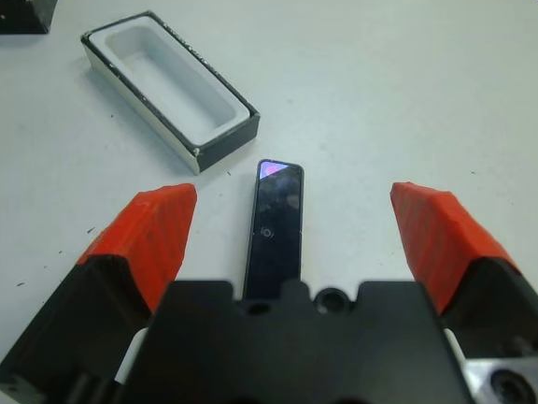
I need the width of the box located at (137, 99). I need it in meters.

About 0.05 m, judging by the image.

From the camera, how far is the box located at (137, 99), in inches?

That's 6 in.

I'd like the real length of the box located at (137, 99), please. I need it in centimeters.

I make the box located at (137, 99) about 11 cm.

